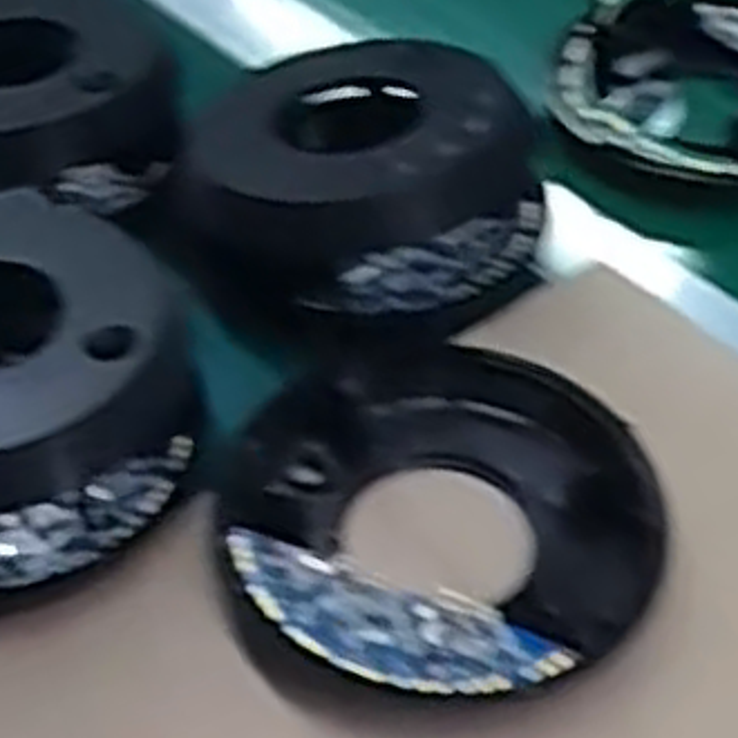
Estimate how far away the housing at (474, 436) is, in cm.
43.0
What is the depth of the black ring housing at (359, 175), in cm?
52.3
